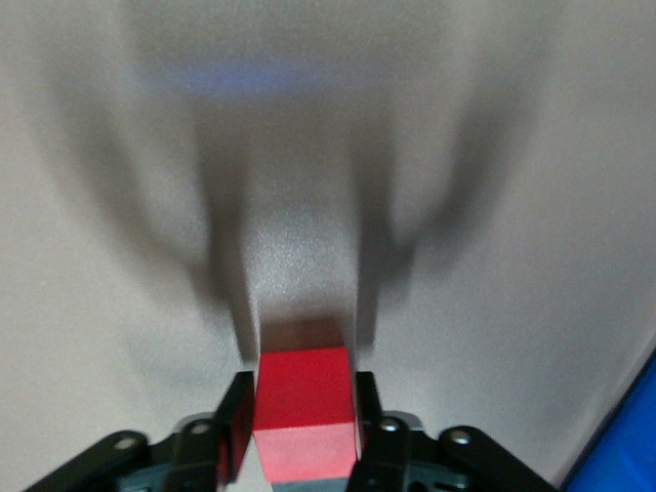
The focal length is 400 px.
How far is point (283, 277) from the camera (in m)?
0.15
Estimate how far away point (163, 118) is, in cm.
11.2
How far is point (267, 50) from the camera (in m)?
0.10
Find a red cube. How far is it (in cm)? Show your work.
Location: (303, 425)
Endpoints: (254, 419), (352, 411)
Apparent size = √((352 - 254)² + (419 - 411)²) = 98 px
True size ≈ 3.4 cm
Depth = focal length × true size / apparent size = 400 × 3.4 / 98 = 13.9 cm
